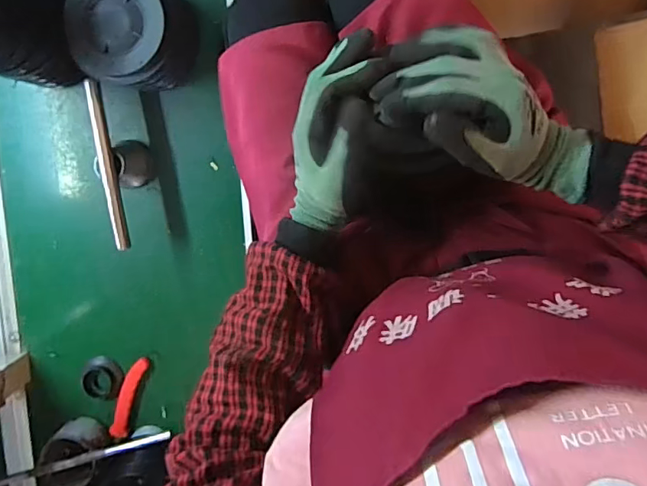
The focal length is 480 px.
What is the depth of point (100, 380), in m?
0.644
